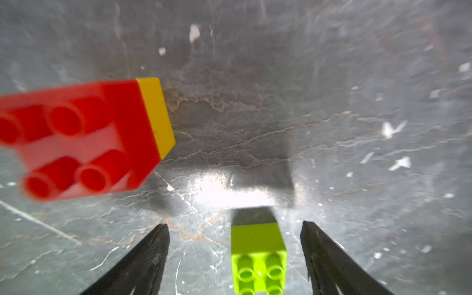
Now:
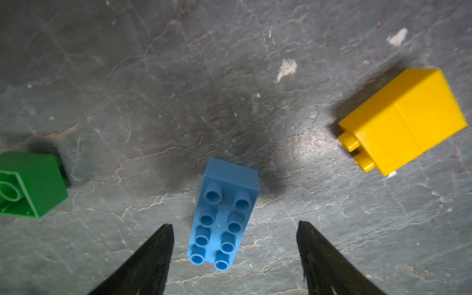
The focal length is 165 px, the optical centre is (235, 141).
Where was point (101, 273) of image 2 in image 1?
out of view
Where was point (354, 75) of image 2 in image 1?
out of view
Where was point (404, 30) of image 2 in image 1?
out of view
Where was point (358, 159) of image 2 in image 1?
out of view
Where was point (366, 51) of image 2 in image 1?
out of view
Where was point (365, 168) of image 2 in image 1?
out of view
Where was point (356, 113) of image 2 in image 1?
out of view
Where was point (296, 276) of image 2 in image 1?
out of view
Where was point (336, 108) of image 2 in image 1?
out of view
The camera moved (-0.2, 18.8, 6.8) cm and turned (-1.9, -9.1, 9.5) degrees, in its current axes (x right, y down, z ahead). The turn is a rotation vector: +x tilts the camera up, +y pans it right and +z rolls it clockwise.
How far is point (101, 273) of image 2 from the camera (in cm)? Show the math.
In image 1: out of view, so can't triangulate
Estimated depth ~ 15.5 cm
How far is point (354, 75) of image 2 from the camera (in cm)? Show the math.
In image 1: out of view, so can't triangulate
Estimated depth ~ 8.3 cm
